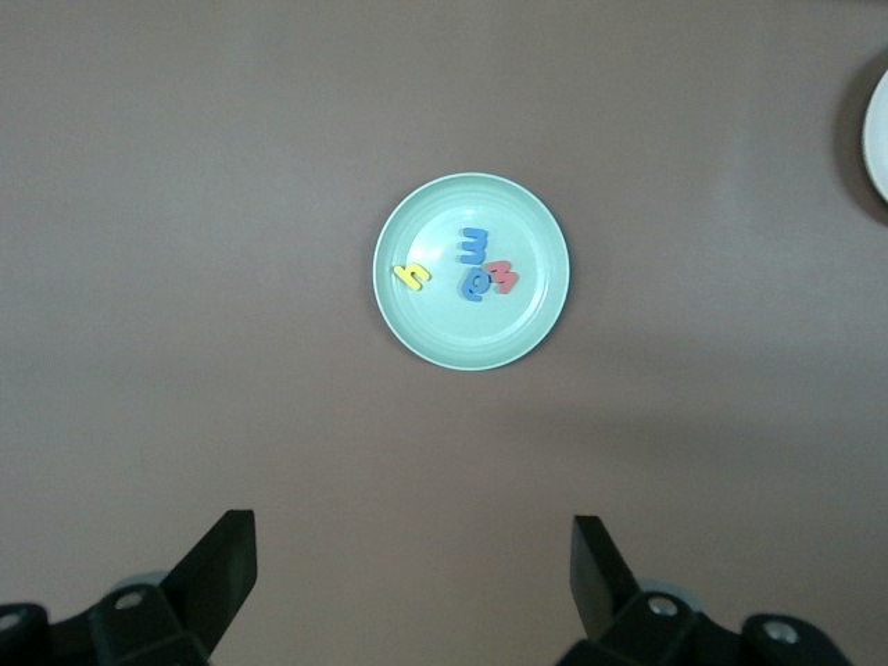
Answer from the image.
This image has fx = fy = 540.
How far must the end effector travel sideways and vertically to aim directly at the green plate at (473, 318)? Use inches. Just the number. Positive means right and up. 1.4, 1.9
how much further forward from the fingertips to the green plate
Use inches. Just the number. 16.2
